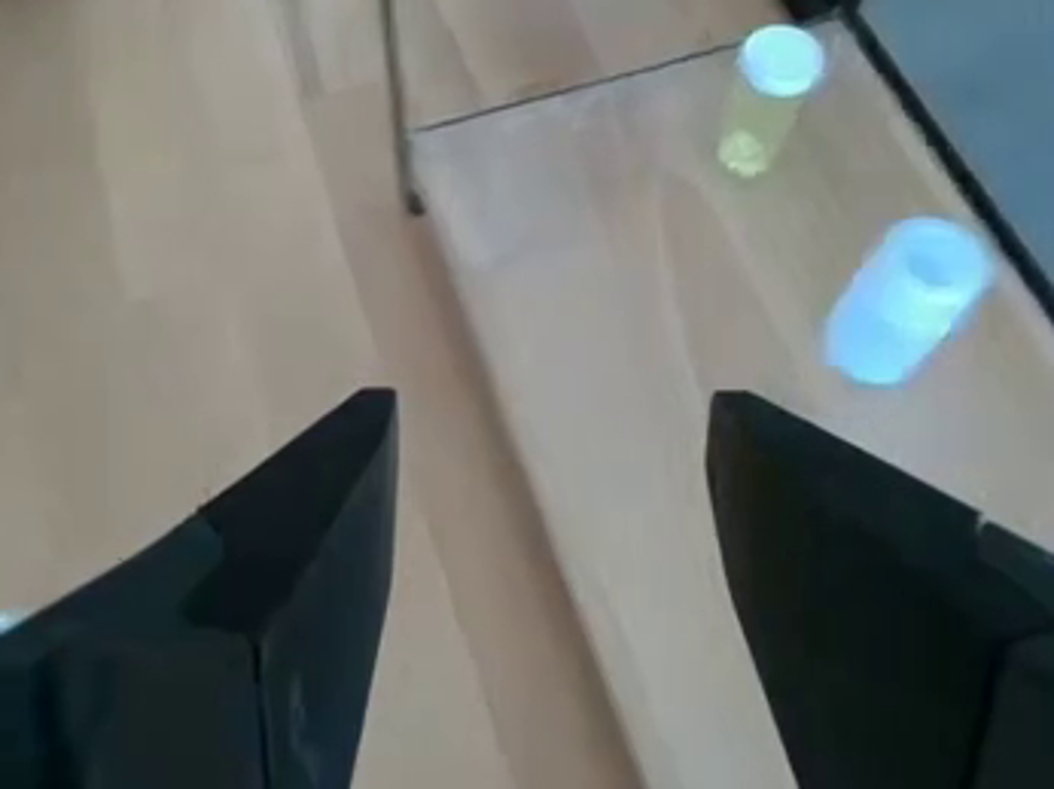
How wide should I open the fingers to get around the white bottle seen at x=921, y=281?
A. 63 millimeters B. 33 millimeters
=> B
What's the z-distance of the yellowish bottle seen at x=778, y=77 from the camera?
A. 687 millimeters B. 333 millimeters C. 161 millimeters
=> B
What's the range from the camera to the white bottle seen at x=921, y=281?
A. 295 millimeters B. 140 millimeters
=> A
